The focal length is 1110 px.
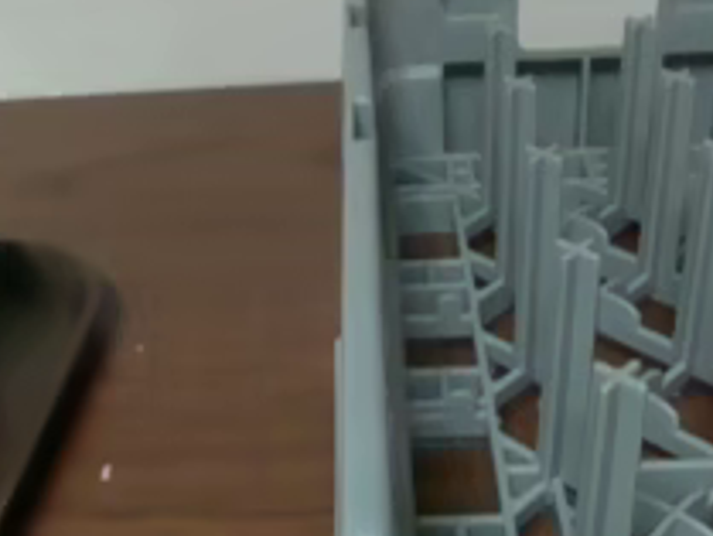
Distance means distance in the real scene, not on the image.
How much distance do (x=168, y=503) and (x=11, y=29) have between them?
14.01 inches

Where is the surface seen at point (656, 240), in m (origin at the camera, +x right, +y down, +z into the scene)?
(0.114, -0.011, 0.423)

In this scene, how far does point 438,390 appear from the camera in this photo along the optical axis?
0.377 meters

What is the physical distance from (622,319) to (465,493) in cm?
10.1

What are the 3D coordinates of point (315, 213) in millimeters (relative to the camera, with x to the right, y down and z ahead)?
(-18, -24, 491)

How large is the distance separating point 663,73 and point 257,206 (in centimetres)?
18.3

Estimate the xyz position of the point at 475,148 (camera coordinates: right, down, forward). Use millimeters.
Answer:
(52, -53, 489)

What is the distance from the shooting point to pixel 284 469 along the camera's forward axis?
352 mm

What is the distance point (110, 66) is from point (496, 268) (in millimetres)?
283

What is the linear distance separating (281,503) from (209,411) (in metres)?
0.053

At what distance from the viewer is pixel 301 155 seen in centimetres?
54.1

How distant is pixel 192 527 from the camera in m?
0.332

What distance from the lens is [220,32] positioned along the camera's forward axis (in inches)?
23.81

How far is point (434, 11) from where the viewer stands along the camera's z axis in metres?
0.461

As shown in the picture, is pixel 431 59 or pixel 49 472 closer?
pixel 49 472

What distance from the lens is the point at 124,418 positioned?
377mm

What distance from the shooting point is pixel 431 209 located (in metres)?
0.465

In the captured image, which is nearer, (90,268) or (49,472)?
(49,472)

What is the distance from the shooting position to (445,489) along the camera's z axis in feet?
1.127

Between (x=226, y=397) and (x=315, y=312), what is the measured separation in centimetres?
5.9
